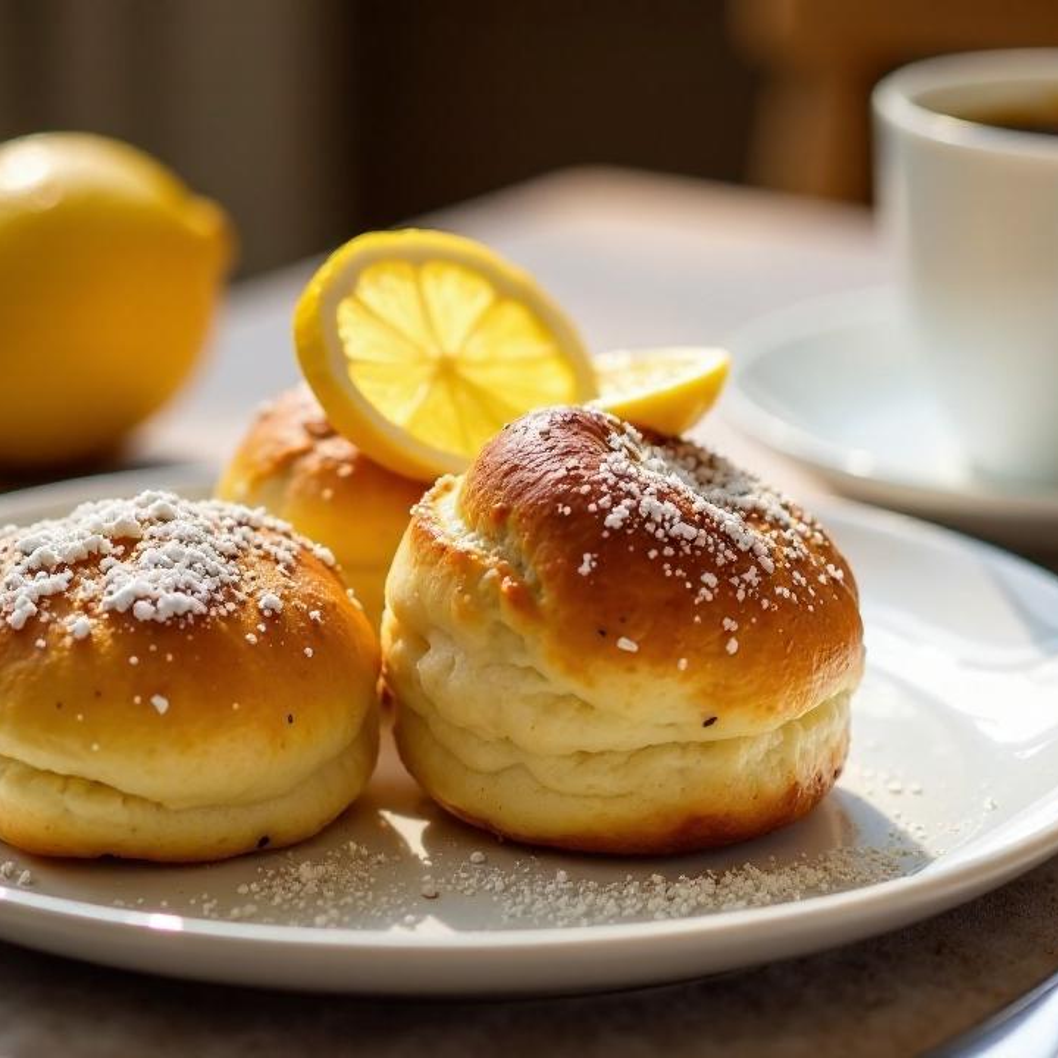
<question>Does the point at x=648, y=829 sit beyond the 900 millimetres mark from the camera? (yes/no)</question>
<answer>No</answer>
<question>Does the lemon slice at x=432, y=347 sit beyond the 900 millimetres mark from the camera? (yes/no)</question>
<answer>No</answer>
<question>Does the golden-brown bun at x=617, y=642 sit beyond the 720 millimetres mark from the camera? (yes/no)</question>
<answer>No</answer>
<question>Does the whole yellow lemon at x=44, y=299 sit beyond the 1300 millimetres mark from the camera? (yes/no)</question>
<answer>No</answer>
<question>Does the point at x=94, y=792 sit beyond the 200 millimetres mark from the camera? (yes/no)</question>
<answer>Yes</answer>
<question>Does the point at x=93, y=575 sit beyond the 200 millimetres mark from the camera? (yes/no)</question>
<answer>Yes</answer>
